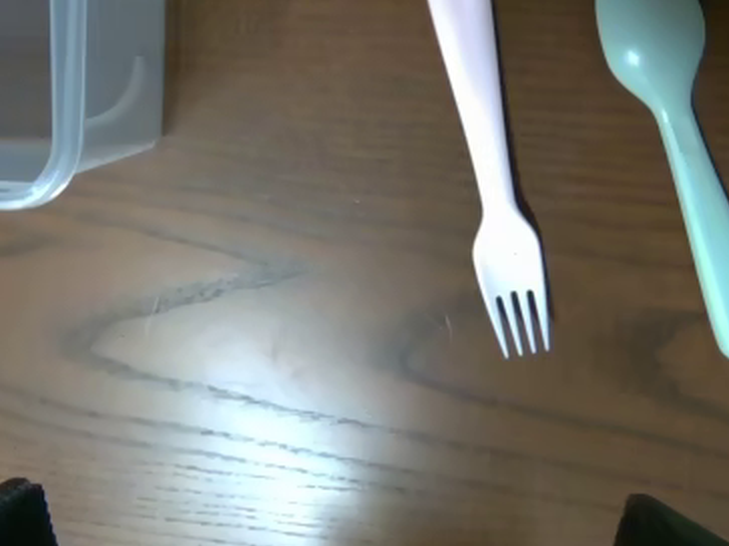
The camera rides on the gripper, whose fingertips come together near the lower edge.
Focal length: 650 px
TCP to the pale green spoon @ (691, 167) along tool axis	16 cm
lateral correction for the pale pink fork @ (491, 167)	right
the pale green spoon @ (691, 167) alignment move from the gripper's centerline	13 cm right, then 2 cm up
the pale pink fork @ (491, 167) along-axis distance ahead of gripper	17 cm
